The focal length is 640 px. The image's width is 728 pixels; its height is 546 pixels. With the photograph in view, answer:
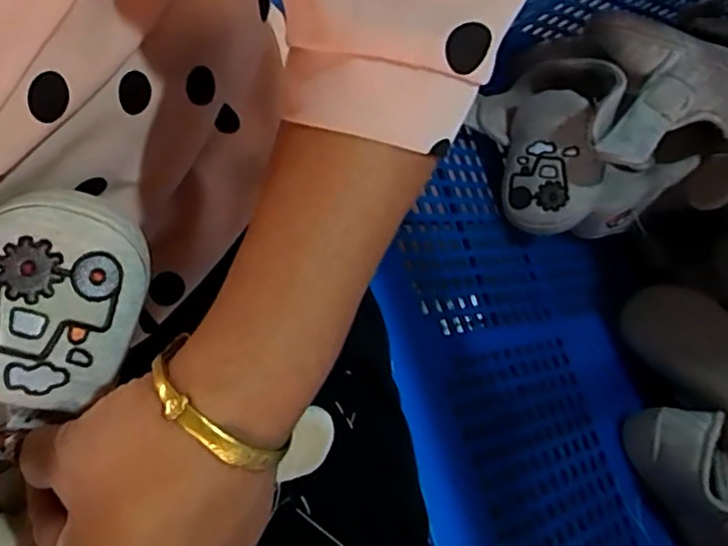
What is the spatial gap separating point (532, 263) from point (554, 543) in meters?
0.205

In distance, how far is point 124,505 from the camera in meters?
0.187

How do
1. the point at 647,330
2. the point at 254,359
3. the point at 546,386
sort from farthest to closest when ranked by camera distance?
the point at 647,330 > the point at 546,386 > the point at 254,359

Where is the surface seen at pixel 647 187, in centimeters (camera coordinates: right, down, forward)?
(23.0, -7.4, 56.4)

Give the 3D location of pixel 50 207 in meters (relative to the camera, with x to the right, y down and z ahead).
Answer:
(-0.112, -0.023, 0.211)

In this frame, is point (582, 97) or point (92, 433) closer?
point (92, 433)

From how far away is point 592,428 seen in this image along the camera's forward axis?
1.691ft

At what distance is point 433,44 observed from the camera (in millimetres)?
189

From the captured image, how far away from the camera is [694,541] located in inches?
21.11

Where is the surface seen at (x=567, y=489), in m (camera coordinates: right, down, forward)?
(0.132, 0.144, 0.470)

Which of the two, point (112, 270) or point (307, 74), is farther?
point (112, 270)

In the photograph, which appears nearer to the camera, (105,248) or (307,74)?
(307,74)

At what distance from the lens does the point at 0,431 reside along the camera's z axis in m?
0.252

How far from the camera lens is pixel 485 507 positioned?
16.22 inches

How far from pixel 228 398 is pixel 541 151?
1.287 ft

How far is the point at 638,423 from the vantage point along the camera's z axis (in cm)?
53.4

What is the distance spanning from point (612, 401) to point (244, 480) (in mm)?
418

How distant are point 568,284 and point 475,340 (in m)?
0.145

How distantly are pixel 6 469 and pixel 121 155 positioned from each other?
142mm

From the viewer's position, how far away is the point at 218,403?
0.183m

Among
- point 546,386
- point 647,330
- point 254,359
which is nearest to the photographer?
point 254,359

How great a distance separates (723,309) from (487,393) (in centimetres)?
22.7

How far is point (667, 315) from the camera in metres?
0.560
